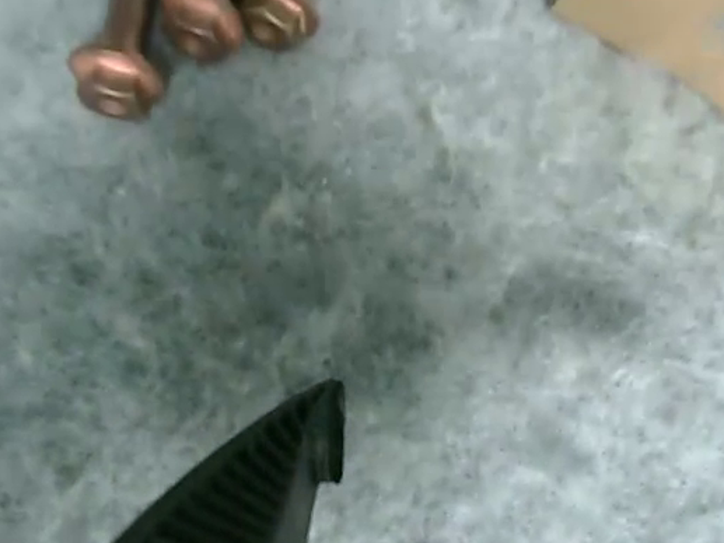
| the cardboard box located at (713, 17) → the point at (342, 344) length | 114 mm |
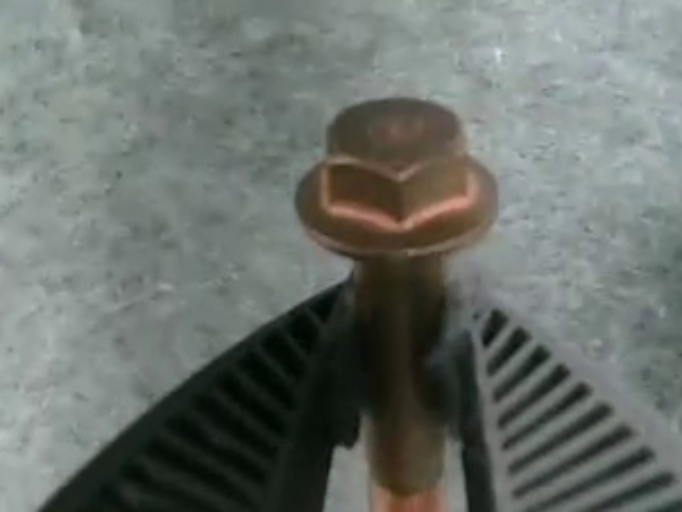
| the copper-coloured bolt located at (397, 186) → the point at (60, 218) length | 185 mm |
